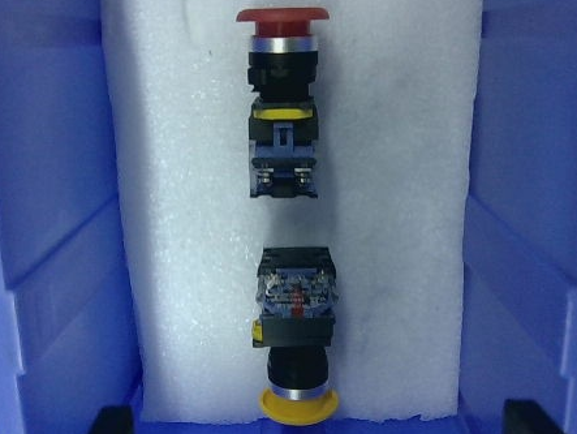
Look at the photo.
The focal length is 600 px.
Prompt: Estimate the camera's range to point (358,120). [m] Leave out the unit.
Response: 0.275

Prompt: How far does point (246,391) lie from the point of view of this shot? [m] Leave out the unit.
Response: 0.311

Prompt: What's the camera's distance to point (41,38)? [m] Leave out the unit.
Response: 0.210

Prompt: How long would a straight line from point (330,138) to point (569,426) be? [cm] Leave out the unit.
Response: 14.8

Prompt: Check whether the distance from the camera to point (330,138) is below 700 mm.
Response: Yes.

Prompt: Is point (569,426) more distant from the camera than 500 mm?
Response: No.

